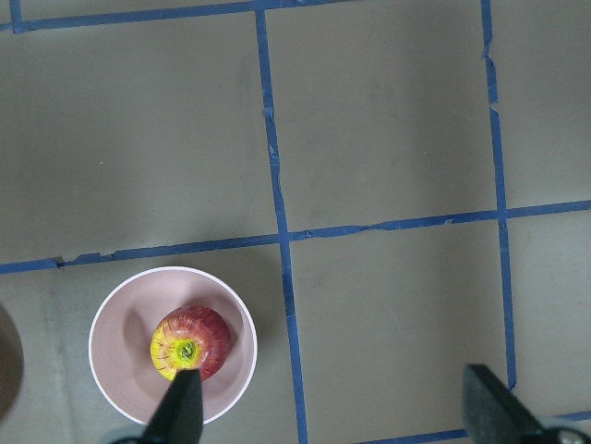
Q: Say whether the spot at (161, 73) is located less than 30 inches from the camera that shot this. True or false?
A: true
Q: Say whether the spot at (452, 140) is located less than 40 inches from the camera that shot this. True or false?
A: true
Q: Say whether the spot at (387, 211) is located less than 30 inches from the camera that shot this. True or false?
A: true
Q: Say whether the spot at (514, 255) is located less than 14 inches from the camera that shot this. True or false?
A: false
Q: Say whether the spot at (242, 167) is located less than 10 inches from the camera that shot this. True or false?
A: false
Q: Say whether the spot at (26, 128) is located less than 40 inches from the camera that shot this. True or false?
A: true
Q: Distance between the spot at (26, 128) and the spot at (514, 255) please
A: They're about 20.6 inches apart.
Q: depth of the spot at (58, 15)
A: That's 16.6 inches.
